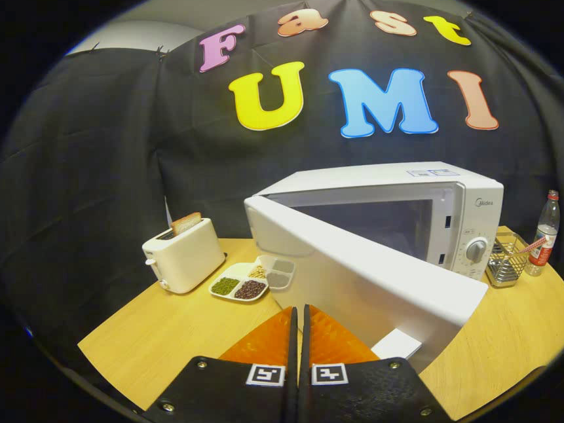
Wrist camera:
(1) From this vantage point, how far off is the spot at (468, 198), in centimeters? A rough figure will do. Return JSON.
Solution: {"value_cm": 19}
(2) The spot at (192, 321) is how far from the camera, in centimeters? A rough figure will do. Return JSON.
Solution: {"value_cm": 37}
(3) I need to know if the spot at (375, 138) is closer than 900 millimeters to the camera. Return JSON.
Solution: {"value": true}
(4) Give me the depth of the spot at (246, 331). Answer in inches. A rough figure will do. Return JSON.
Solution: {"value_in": 13}
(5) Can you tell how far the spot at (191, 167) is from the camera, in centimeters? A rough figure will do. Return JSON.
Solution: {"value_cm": 83}
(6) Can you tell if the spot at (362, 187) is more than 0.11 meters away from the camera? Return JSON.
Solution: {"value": true}
